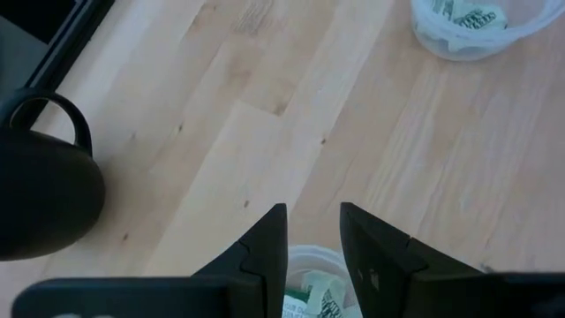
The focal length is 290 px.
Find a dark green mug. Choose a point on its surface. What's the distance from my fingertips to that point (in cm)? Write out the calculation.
Where the fingertips would meet: pixel (311, 211), depth ≈ 11.0 cm
Dark green mug: pixel (40, 194), depth ≈ 20.0 cm
Forward = object depth - fingertip depth = 20.0 - 11.0 = 9.0 cm
Right of the fingertips ≈ -18.3 cm
Down from the fingertips ≈ 0.4 cm
Straight-line distance = sqrt(forward^2 + right^2 + down^2) = sqrt(9.0^2 + (-18.3)^2 + 0.4^2) = 20.4 cm
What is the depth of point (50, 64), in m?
0.308
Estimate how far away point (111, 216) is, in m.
0.264
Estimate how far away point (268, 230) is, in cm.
8.1
